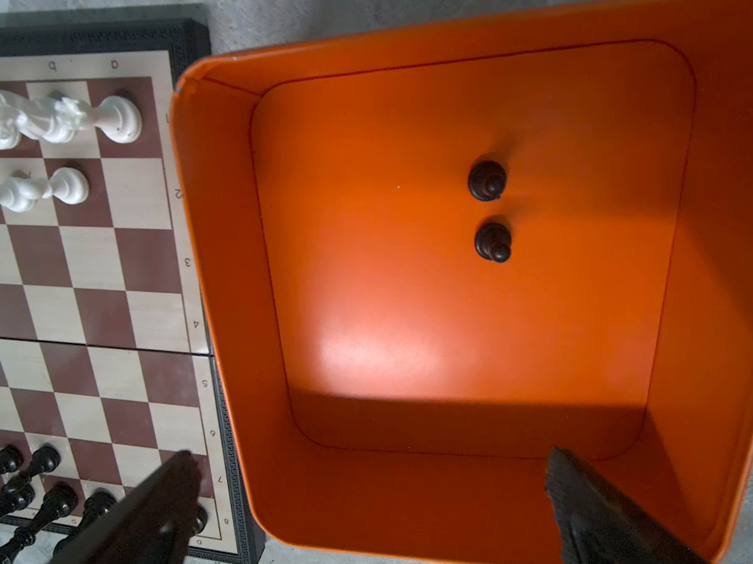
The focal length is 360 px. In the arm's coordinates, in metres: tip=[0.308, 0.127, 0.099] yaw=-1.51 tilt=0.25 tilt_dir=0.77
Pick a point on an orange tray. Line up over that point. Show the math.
Orange tray: at (414, 362)
Spot straight below the gripper: (395, 322)
Gap right in the image ≈ 0.010 m
Gap up in the image ≈ -0.021 m
Image right, in the arm's axes = (cos(yaw), sin(yaw)) = (cos(-1.51), sin(-1.51)) = (0.061, -0.998)
Image up, in the arm's axes = (-sin(yaw), cos(yaw)) = (0.998, 0.061)
Move = gap right * image right + gap up * image up = 0.010 * (0.061, -0.998) + (-0.021) * (0.998, 0.061) = (-0.020, -0.011) m
Target = tip + move = (0.308, 0.127) + (-0.020, -0.011) = (0.288, 0.116) m
Distance to move = sqrt((-0.020)^2 + (-0.011)^2) = 0.023 m
Lined up before the move (within 0.02 m)? 0.023 >= 0.02, so no
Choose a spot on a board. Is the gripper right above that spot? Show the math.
Board: at (28, 332)
Spot straight below the gripper: (395, 322)
Gap right in the image ≈ -0.206 m
Gap up in the image ≈ -0.014 m
Image right, in the arm's axes = (cos(yaw), sin(yaw)) = (cos(-1.51), sin(-1.51)) = (0.061, -0.998)
Image up, in the arm's axes = (-sin(yaw), cos(yaw)) = (0.998, 0.061)
Move = gap right * image right + gap up * image up = -0.206 * (0.061, -0.998) + (-0.014) * (0.998, 0.061) = (-0.027, 0.205) m
Target = tip + move = (0.308, 0.127) + (-0.027, 0.205) = (0.281, 0.332) m
Distance to move = sqrt((-0.027)^2 + 0.205^2) = 0.207 m
Lined up (within 0.02 m)? 0.207 >= 0.02, so no
